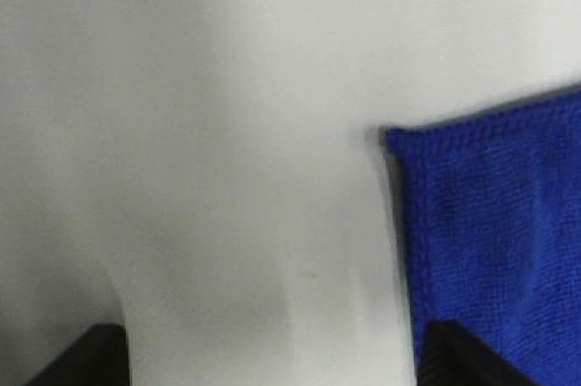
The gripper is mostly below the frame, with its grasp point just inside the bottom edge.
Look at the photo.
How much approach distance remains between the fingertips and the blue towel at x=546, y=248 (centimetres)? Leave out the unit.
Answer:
4.1
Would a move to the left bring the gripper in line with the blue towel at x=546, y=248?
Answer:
no
